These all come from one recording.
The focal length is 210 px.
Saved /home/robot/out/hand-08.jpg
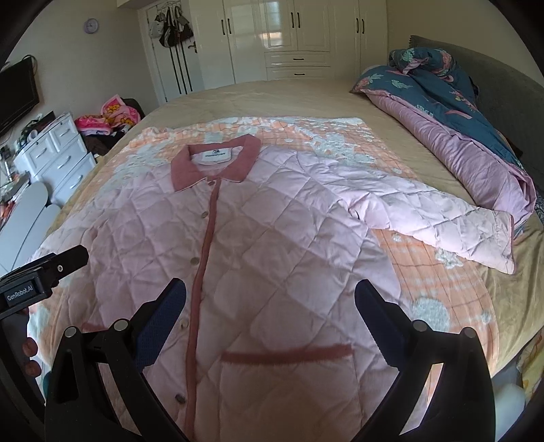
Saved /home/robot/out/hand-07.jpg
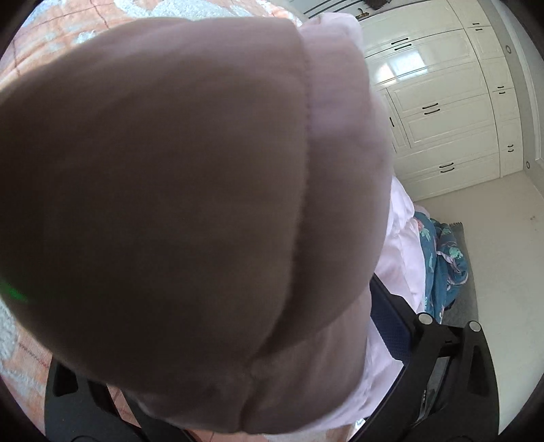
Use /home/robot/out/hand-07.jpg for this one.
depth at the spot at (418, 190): 228.9 centimeters
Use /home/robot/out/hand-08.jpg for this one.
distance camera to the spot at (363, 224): 29.9 centimeters
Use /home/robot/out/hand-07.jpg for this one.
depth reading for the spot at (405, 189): 237.9 centimeters
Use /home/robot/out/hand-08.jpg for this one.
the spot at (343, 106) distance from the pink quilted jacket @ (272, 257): 86.9 centimeters
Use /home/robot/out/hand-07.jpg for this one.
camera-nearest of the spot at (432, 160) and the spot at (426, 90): the spot at (426, 90)
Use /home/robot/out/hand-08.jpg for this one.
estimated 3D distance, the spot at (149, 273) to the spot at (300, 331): 23.4 centimeters
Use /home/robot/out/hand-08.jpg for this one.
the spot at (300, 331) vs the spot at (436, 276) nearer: the spot at (300, 331)
